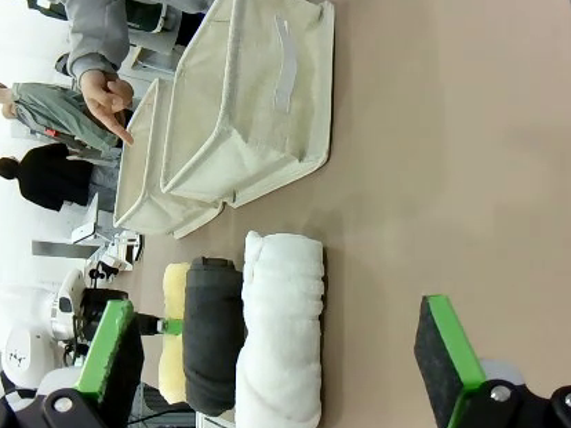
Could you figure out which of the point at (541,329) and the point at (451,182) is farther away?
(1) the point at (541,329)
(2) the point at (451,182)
2
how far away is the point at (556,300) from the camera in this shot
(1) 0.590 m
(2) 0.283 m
2
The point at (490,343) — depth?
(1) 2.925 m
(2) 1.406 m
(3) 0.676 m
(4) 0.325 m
4
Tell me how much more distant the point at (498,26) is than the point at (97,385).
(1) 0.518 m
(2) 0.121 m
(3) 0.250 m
3
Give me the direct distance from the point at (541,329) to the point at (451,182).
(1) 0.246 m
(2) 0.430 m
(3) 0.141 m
3
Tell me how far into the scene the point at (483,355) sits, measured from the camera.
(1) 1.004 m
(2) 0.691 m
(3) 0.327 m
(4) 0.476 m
3
